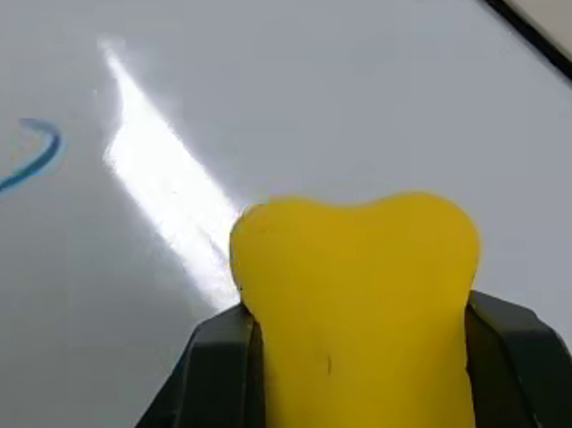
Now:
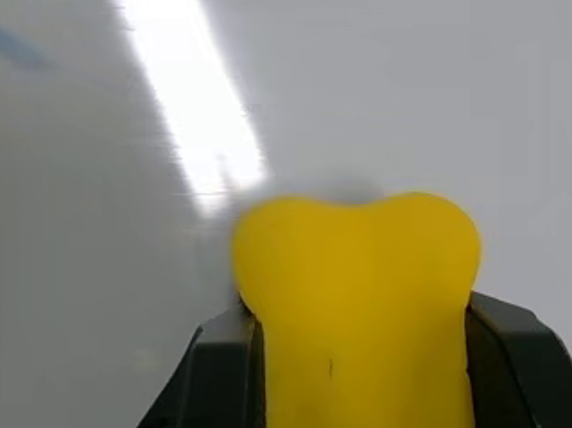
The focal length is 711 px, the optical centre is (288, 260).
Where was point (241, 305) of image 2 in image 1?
on the gripper
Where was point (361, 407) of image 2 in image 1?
moved
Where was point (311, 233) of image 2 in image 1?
moved
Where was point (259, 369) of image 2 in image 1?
on the gripper
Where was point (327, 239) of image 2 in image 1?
moved
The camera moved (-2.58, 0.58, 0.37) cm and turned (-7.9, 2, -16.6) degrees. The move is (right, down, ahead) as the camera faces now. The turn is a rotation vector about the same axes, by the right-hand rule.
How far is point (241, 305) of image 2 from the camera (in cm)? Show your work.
In image 1: it moves with the camera, so can't triangulate
Depth ≈ 9.8 cm
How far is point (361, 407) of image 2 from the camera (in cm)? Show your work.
In image 1: it moved, so can't triangulate
Depth ≈ 8.4 cm
